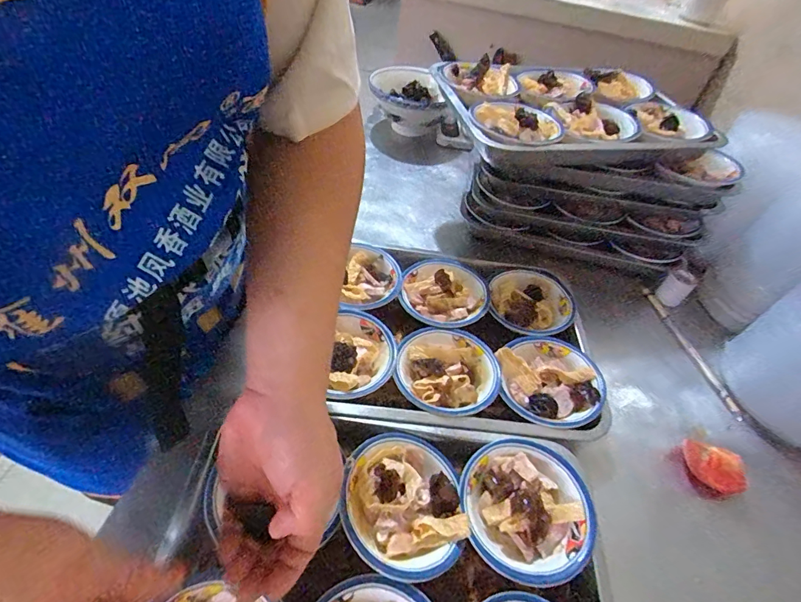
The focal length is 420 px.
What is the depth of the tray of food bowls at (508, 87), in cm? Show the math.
Opposite edges: (431, 73), (719, 134)
Physical size ≈ 45.1 cm
Apparent size = sqrt((719 - 431)^2 + (134 - 73)^2) = 294 px
Distance = focal length * physical size / apparent size = 420 * 45.1 / 294 = 64.4 cm
